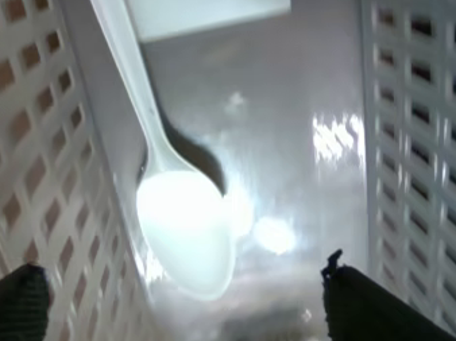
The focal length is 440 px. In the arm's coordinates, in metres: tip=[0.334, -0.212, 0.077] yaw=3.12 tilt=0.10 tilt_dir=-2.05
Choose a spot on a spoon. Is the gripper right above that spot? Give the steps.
Spoon: at (180, 198)
Going straight down, the gripper lands at: (169, 142)
Error right in the image ≈ 0.005 m
Error up in the image ≈ -0.026 m
Image right, in the arm's axes = (cos(yaw), sin(yaw)) = (cos(3.12), sin(3.12)) = (-1.000, 0.022)
Image up, in the arm's axes = (-sin(yaw), cos(yaw)) = (-0.022, -1.000)
Move = error right * image right + error up * image up = 0.005 * (-1.000, 0.022) + (-0.026) * (-0.022, -1.000) = (-0.004, 0.026) m
Goal = tip + move = (0.334, -0.212) + (-0.004, 0.026) = (0.330, -0.186) m
Distance to move = sqrt((-0.004)^2 + 0.026^2) = 0.026 m
Lined up (within 0.02 m)? 0.026 >= 0.02, so no
